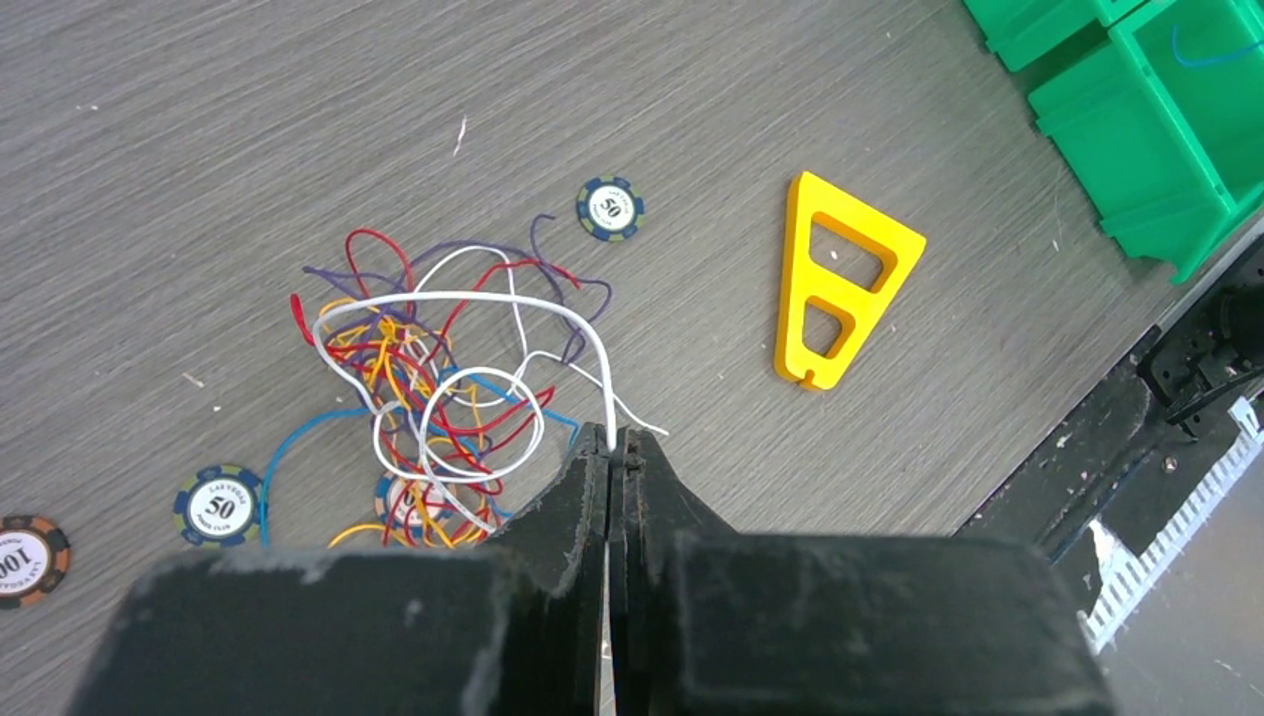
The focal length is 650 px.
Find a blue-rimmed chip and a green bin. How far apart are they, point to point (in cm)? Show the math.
Blue-rimmed chip: pixel (607, 205), depth ≈ 37.9 cm
Green bin: pixel (1151, 123), depth ≈ 41.4 cm
Offset across the image ≈ 35.8 cm
Depth offset = 41.4 - 37.9 = 3.5 cm
Total distance = sqrt(offset across the image^2 + depth offset^2) = sqrt(35.8^2 + 3.5^2) = 36.0 cm
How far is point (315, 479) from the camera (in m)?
0.321
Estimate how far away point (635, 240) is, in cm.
38.2
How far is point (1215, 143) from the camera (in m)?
0.482
